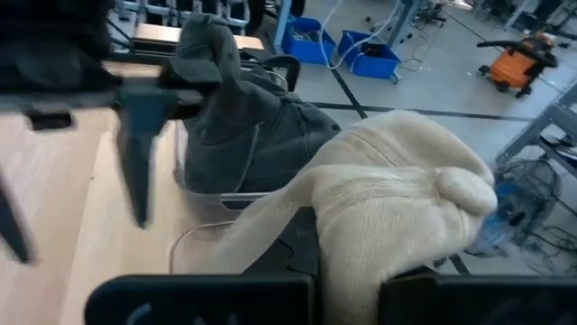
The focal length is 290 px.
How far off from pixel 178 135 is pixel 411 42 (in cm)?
440.9

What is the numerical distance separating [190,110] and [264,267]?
0.167 metres

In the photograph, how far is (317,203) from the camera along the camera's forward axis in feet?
0.314

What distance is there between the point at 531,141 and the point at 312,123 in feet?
9.105

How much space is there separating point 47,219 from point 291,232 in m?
0.398

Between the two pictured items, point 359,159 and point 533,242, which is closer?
point 359,159

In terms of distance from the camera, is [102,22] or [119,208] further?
[119,208]

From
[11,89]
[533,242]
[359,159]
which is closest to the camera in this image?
[359,159]

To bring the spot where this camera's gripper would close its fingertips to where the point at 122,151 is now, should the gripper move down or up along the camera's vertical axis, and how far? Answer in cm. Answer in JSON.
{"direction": "up", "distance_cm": 2.7}

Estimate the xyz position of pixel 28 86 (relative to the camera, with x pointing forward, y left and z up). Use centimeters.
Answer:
(13.9, 12.6, 3.8)

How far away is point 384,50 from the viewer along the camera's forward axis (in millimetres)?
3173

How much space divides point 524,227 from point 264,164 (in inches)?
68.83

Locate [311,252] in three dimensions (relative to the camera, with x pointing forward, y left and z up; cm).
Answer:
(6.8, -0.5, -2.0)

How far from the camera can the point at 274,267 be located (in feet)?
0.200

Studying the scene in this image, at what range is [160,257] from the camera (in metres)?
0.350

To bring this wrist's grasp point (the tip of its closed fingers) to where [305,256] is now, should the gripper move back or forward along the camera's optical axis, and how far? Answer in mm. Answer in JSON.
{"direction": "back", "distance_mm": 43}

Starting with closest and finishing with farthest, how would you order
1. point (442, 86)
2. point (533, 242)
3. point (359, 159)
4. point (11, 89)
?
point (359, 159) → point (11, 89) → point (533, 242) → point (442, 86)

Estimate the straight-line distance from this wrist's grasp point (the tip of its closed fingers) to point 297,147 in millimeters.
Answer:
231

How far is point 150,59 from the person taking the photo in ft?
2.024

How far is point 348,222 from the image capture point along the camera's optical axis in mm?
81

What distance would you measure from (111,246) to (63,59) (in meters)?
0.269

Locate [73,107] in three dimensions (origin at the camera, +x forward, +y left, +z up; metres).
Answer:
(0.158, 0.118, 0.031)

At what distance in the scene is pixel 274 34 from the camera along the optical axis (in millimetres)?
2839

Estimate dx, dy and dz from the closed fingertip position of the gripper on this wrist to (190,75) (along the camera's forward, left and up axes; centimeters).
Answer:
(7.6, 7.4, 7.5)

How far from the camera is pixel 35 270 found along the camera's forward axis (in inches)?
12.13

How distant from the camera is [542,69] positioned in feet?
11.192

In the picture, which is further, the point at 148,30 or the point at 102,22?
the point at 148,30
